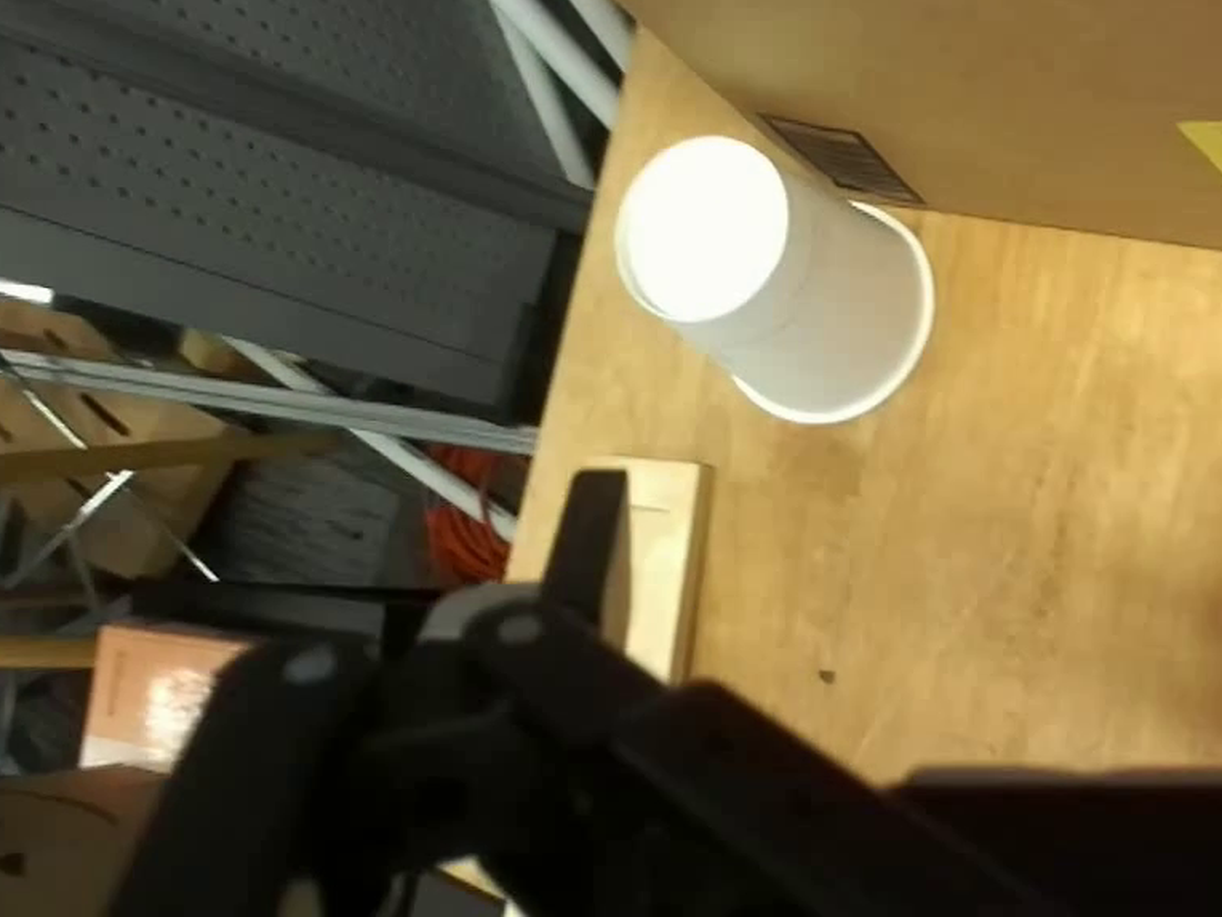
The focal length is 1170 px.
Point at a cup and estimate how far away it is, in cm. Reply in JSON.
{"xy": [774, 266], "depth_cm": 34.7}
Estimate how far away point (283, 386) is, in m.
1.629
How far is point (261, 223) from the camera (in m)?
1.050
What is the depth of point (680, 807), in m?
0.085
